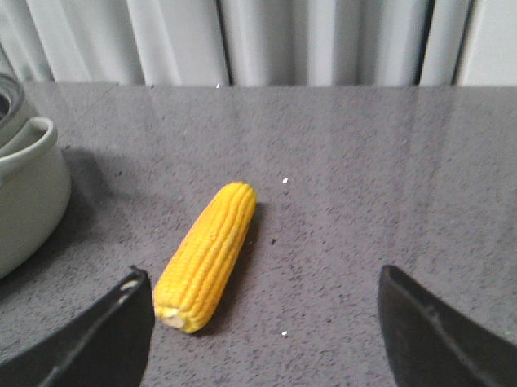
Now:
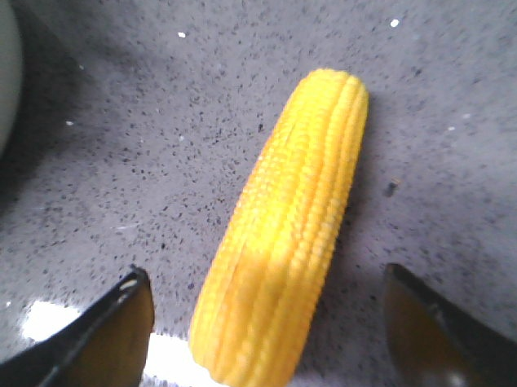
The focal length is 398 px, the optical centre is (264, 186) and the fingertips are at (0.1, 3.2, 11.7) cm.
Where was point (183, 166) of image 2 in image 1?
[156, 241]
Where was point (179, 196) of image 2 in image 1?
[152, 255]
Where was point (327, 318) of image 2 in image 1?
[236, 303]
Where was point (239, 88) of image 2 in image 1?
[191, 205]
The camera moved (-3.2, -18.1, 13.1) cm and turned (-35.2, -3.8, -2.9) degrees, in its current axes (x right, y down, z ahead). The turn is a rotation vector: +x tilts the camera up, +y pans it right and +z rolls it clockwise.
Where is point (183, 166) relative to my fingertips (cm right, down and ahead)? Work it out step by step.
In image 1: (156, 241)
Lens distortion: small
Corrected for the turn = (156, 241) rotated by (35.2, 3.8, 2.9) degrees = (178, -24)
Disparity in y = -24 - 166 = -190 px
Pixels from centre = -24 - 186 = -210 px
Depth = (focal length * move down - pixels from centre * move ahead) / disparity = (398 * (-18.1) - (-210) * 13.1) / (-190) = (-7203.8 - (-2751)) / (-190) = -4452.8 / (-190) = 23.4 cm
Right of the camera = (x - centre x) * depth / focal length = (183 - 264) * 23.4 / 398 = -4.8 cm
Down from the camera = (y - centre y) * depth / focal length = (166 - 186) * 23.4 / 398 = -1.2 cm
From the fingertips = (right, down, depth) - fingertips = (-4.8, -1.2, 23.4) - (0.1, 3.2, 11.7) = (-4.9, -4.4, 11.7) cm
Between the fingers? no
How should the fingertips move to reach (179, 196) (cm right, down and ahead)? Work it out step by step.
In image 1: (152, 255)
Lens distortion: small
Corrected for the turn = (152, 255) rotated by (35.2, 3.8, 2.9) degrees = (175, -8)
Disparity in y = -8 - 196 = -204 px
Pixels from centre = -8 - 186 = -194 px
Depth = (focal length * move down - pixels from centre * move ahead) / disparity = (398 * (-18.1) - (-194) * 13.1) / (-204) = (-7203.8 - (-2541.4)) / (-204) = -4662.4 / (-204) = 22.9 cm
Right of the camera = (x - centre x) * depth / focal length = (179 - 264) * 22.9 / 398 = -4.9 cm
Down from the camera = (y - centre y) * depth / focal length = (196 - 186) * 22.9 / 398 = 0.6 cm
From the fingertips = (right, down, depth) - fingertips = (-4.9, 0.6, 22.9) - (0.1, 3.2, 11.7) = (-5.0, -2.6, 11.2) cm
Between the fingers? no
